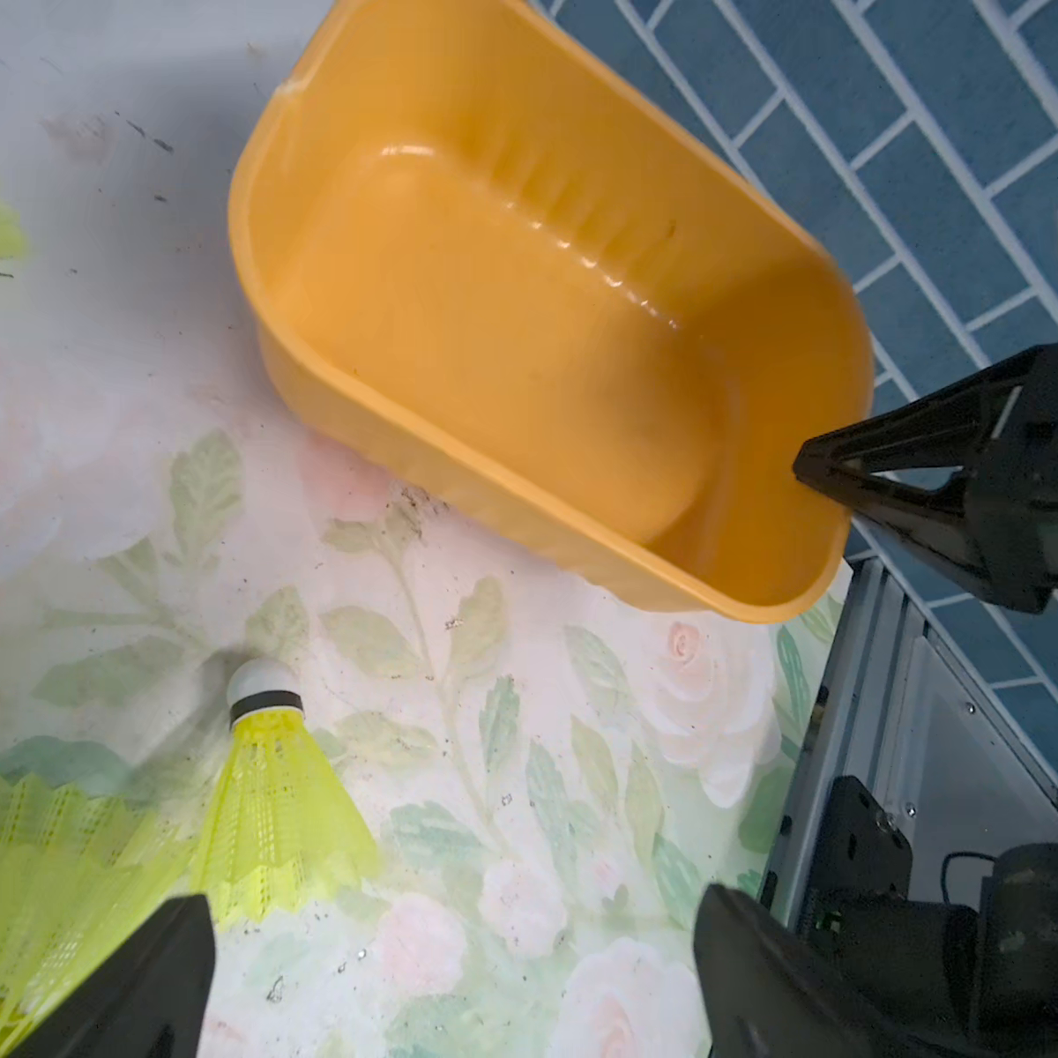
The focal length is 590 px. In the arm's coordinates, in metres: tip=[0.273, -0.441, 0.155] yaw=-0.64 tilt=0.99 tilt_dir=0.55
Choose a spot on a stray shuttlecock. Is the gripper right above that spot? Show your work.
Stray shuttlecock: at (286, 843)
Spot straight below the gripper: (263, 869)
Error right in the image ≈ 0.005 m
Error up in the image ≈ 0.008 m
Image right, in the arm's axes = (cos(yaw), sin(yaw)) = (cos(-0.64), sin(-0.64)) = (0.802, -0.597)
Image up, in the arm's axes = (-sin(yaw), cos(yaw)) = (0.597, 0.802)
Move = error right * image right + error up * image up = 0.005 * (0.802, -0.597) + 0.008 * (0.597, 0.802) = (0.009, 0.003) m
Target = tip + move = (0.273, -0.441) + (0.009, 0.003) = (0.282, -0.438) m
Length of the move = sqrt(0.009^2 + 0.003^2) = 0.009 m
Lined up (within 0.02 m)? 0.009 < 0.02, so yes
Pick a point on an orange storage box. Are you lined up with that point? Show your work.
Orange storage box: at (545, 310)
Spot straight below the gripper: (263, 869)
Error right in the image ≈ 0.087 m
Error up in the image ≈ 0.221 m
Image right, in the arm's axes = (cos(yaw), sin(yaw)) = (cos(-0.64), sin(-0.64)) = (0.802, -0.597)
Image up, in the arm's axes = (-sin(yaw), cos(yaw)) = (0.597, 0.802)
Move = error right * image right + error up * image up = 0.087 * (0.802, -0.597) + 0.221 * (0.597, 0.802) = (0.202, 0.125) m
Target = tip + move = (0.273, -0.441) + (0.202, 0.125) = (0.475, -0.316) m
Length of the move = sqrt(0.202^2 + 0.125^2) = 0.238 m
Lined up (within 0.02 m)? 0.238 >= 0.02, so no
